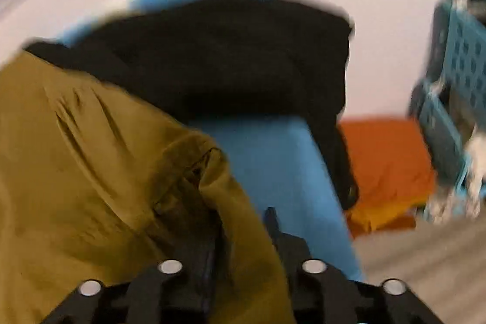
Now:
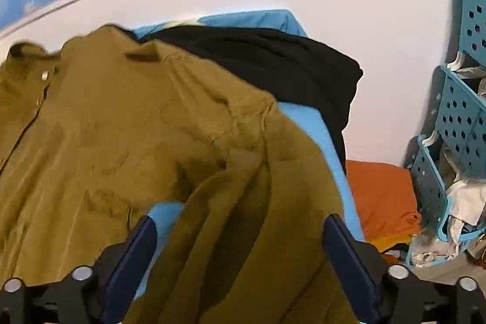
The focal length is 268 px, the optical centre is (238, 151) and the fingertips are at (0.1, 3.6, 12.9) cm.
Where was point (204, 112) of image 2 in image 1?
[134, 173]
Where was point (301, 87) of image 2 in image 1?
[273, 81]
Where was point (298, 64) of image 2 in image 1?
[265, 44]
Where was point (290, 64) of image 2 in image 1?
[254, 48]
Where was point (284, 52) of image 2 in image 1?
[244, 31]
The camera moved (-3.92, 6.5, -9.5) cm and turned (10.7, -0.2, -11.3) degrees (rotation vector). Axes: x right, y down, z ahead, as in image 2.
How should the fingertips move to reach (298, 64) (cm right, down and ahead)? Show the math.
Same point in image 1: (265, 44)
Lens distortion: small
With the camera's turn undone = (265, 44) rotated by (-10.7, 0.2, 11.3) degrees = (279, 105)
Shift in y = 105 - 64 = 41 px
Pixels from centre = 105 - 151 = -46 px
Depth = (focal length · move down - pixels from centre · move ahead) / shift = (268 · 6.5 - (-46) · (-9.5)) / 41 = (1742 - 437) / 41 = 1305 / 41 = 31.8 cm
Right of the camera ≈ 7.5 cm
Down from the camera ≈ -10.9 cm
From the fingertips = (right, down, depth) - fingertips = (7.5, -10.9, 31.8) - (0.1, 3.6, 12.9) = (7.4, -14.5, 18.9) cm
Between the fingers? no
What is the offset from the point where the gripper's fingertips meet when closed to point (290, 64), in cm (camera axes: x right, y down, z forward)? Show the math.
Same point in image 1: (254, 48)
Lens distortion: small
With the camera's turn undone = (254, 48) rotated by (-10.7, 0.2, 11.3) degrees = (268, 107)
Shift in y = 107 - 64 = 43 px
Pixels from centre = 107 - 151 = -44 px
Depth = (focal length · move down - pixels from centre · move ahead) / shift = (268 · 6.5 - (-44) · (-9.5)) / 43 = (1742 - 418) / 43 = 1324 / 43 = 30.8 cm
Right of the camera ≈ 6.3 cm
Down from the camera ≈ -10.4 cm
From the fingertips = (right, down, depth) - fingertips = (6.3, -10.4, 30.8) - (0.1, 3.6, 12.9) = (6.2, -14.0, 17.9) cm
Between the fingers? no
